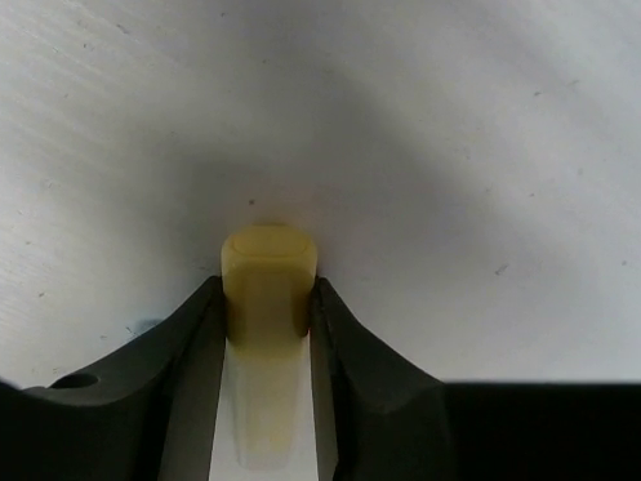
1. The spot at pixel (178, 128) closer than 0.3 m to the lens?
a. No
b. Yes
b
2. Let me know the depth of the spot at pixel (293, 445).
a. 0.173 m
b. 0.095 m
a
3. please estimate depth for the spot at pixel (205, 190)
a. 0.060 m
b. 0.127 m
b
